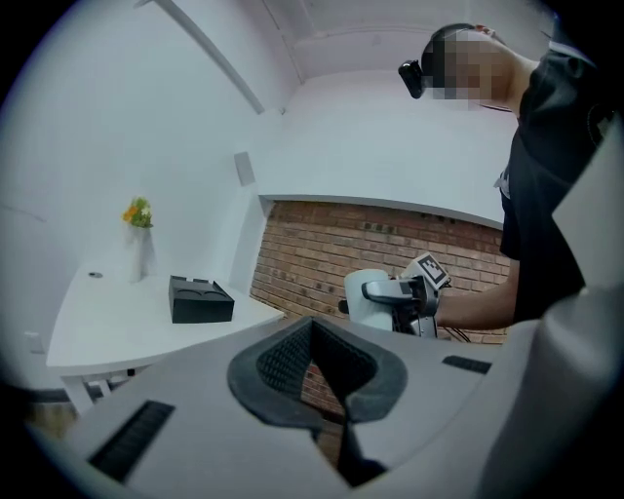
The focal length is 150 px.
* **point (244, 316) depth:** 0.521 m.
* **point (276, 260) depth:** 0.980 m.
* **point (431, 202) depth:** 0.589 m.
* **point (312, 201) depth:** 0.897 m.
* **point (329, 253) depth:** 0.865 m.
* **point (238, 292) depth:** 0.800 m.
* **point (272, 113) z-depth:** 1.000 m.
